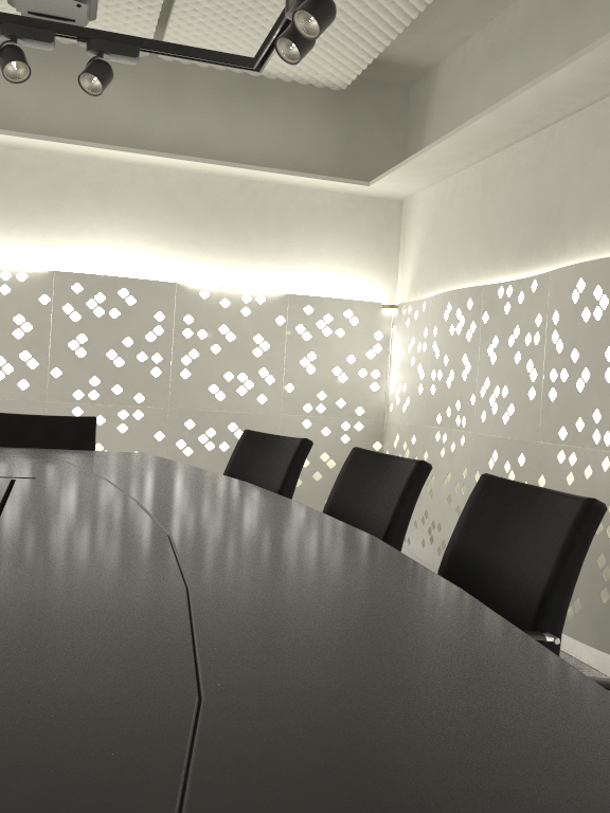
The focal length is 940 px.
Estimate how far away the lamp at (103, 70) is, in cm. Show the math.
Opposite edges: (87, 52), (140, 52)
Real size ≈ 18.5 cm
Apparent size = 140 - 87 = 53 px
Distance from the camera = focal length × real size / apparent size = 940 × 18.5 / 53 = 328.1 cm
